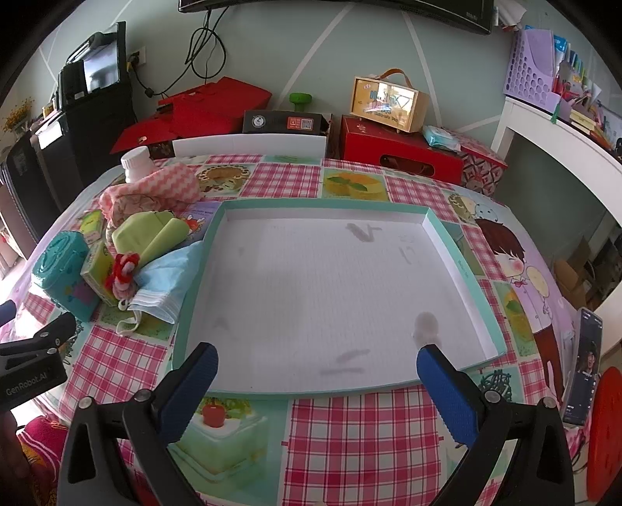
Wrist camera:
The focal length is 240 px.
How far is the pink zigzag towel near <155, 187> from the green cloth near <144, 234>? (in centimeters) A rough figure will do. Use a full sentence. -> A string stretched from the pink zigzag towel near <155, 187> to the green cloth near <144, 234> would measure 8 cm.
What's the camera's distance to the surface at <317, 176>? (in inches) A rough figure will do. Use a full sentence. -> Along the camera's viewing axis, the surface at <317, 176> is 15 in out.
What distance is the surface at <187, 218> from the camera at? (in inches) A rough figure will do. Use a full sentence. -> The surface at <187, 218> has a depth from the camera of 11 in.
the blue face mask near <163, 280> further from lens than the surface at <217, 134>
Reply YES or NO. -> NO
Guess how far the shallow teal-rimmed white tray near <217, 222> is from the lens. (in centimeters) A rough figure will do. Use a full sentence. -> The depth of the shallow teal-rimmed white tray near <217, 222> is 26 cm.
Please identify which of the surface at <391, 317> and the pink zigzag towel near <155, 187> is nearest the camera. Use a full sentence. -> Of the two, the surface at <391, 317> and the pink zigzag towel near <155, 187>, the one nearest the camera is the surface at <391, 317>.
